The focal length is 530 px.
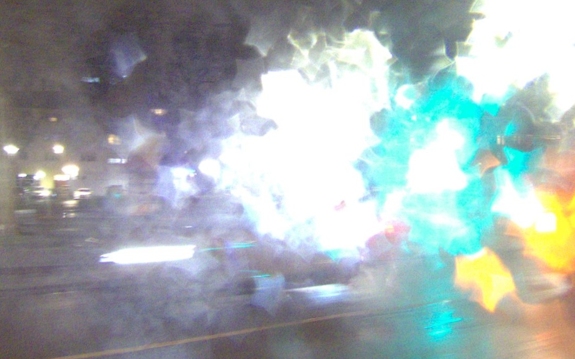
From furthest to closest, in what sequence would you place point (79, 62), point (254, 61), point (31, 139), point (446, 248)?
point (31, 139) → point (79, 62) → point (254, 61) → point (446, 248)

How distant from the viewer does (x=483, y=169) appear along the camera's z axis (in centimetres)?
3716

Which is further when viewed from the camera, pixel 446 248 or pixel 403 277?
pixel 446 248

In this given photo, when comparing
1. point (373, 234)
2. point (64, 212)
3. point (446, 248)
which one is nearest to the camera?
point (373, 234)

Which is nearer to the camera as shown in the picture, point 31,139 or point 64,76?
point 64,76

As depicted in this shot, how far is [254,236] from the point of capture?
686cm

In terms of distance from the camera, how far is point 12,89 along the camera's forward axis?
1400cm

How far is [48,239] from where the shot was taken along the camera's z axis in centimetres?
1247

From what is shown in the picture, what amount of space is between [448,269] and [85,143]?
73638 mm

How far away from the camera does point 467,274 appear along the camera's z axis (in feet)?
30.1

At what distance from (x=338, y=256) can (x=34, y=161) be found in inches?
3024

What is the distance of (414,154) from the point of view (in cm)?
1687

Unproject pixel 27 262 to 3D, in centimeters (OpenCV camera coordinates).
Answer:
(-513, 157, 1001)

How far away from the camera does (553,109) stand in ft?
250

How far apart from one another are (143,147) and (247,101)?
429 cm

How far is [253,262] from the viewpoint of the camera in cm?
686

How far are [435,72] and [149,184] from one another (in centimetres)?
928

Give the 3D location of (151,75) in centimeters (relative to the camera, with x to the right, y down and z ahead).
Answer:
(-1564, -1147, 5941)

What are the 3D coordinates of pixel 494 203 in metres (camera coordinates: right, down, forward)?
(13.55, 1.55, 37.01)

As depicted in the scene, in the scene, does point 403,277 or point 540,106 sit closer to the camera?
point 403,277

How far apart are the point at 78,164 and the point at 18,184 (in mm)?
65075

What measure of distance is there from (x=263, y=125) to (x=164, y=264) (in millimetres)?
11630

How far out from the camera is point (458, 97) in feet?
53.8
